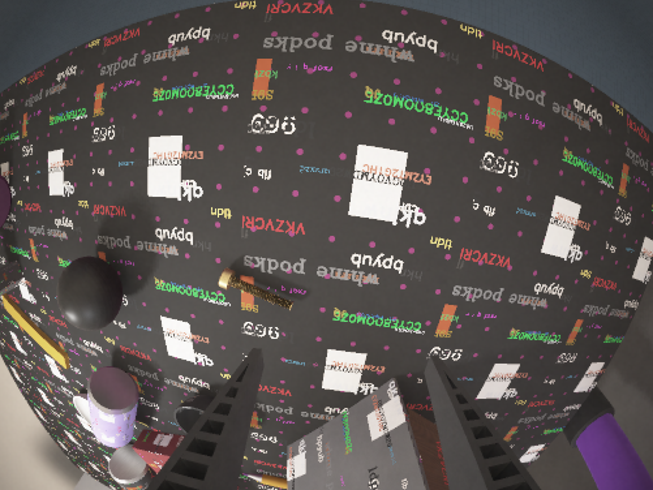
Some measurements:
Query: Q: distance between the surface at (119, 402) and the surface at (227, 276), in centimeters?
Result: 21.7 cm
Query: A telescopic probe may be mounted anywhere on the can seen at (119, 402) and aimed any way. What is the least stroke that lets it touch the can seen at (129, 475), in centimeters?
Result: 7.2 cm
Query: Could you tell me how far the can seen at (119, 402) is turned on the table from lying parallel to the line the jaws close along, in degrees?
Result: 60°
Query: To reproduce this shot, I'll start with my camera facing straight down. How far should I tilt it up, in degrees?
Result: 17°
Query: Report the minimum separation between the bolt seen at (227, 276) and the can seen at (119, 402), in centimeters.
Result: 19.9 cm
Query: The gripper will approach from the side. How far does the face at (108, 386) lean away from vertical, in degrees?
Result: 0°
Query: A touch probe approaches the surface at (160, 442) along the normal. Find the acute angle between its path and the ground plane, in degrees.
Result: 0°
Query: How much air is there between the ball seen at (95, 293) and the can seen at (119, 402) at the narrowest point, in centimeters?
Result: 8.8 cm
